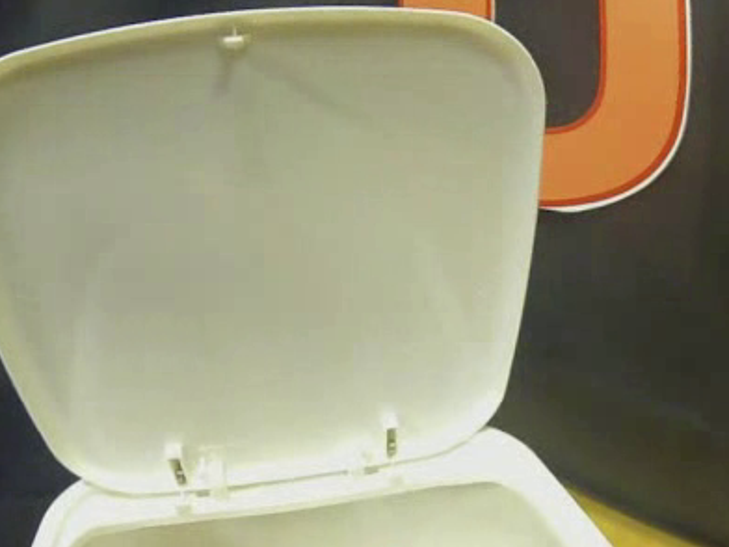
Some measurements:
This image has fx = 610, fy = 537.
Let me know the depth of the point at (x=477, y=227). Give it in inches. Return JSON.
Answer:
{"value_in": 8.6}
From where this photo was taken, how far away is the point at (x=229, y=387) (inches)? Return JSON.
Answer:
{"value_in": 9.0}
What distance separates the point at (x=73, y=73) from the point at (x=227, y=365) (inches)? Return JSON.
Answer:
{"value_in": 5.3}
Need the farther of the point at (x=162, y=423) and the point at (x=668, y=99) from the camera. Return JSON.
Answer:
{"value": "point at (x=668, y=99)"}
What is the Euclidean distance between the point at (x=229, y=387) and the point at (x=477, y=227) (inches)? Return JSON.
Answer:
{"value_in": 4.7}
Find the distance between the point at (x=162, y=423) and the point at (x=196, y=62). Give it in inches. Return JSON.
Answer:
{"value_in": 6.2}
